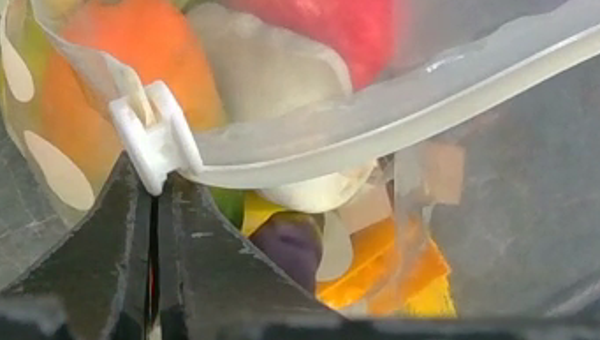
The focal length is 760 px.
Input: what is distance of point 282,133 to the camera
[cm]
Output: about 13.1 cm
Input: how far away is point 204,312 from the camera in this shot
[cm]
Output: about 7.6 cm
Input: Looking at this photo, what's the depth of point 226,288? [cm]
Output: about 8.4 cm
